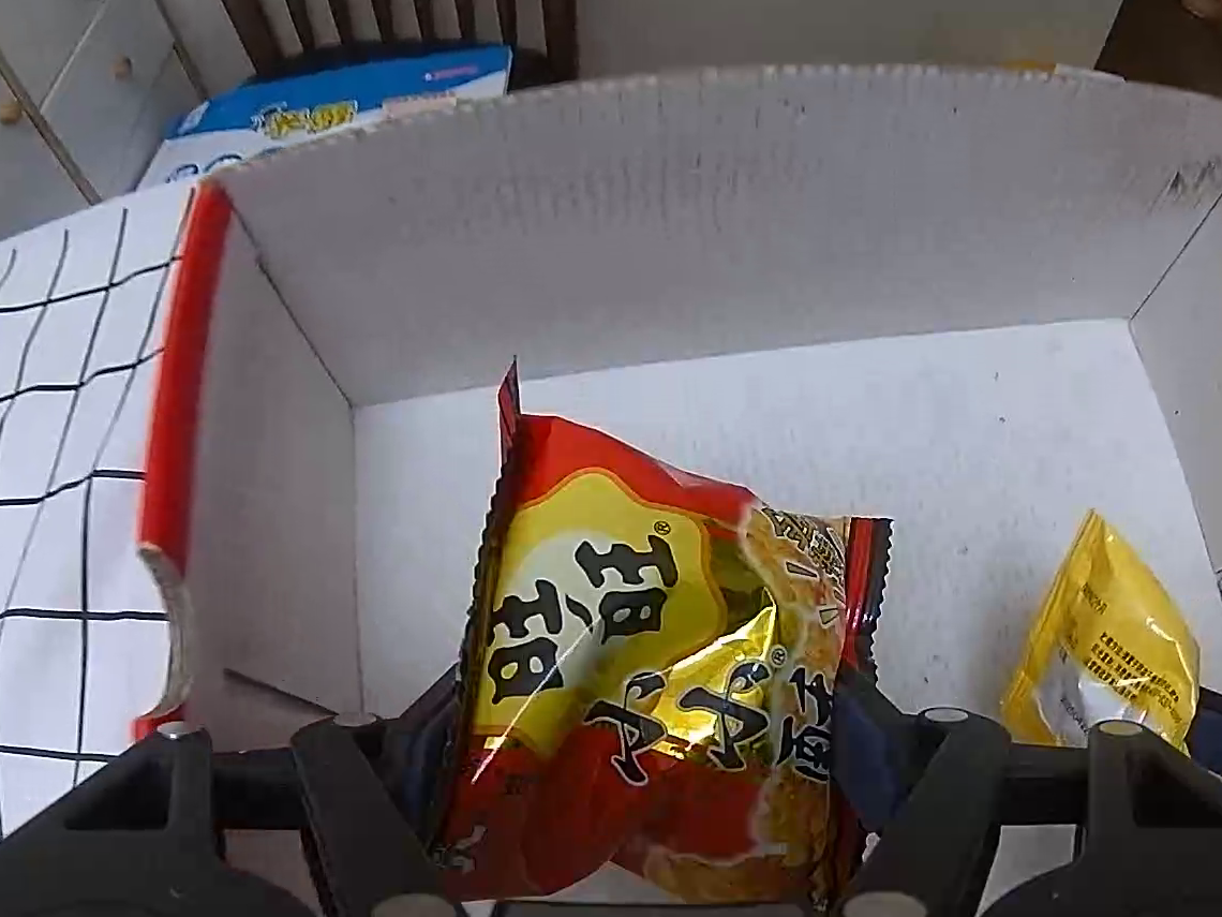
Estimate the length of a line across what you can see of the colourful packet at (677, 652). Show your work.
True size ≈ 6.2 cm
Edge pixels: (467, 630), (836, 669)
Apparent size = √((836 − 467)² + (669 − 630)²) = 371 px
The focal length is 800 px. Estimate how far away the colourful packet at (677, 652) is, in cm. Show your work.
Distance from the camera = focal length × true size / apparent size = 800 × 6.2 / 371 = 13.4 cm
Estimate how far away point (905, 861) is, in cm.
6.7
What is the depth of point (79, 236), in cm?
27.9
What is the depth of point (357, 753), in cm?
8.9
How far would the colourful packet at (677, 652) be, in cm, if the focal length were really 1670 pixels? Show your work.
Distance from the camera = focal length × true size / apparent size = 1670 × 6.2 / 371 = 27.9 cm
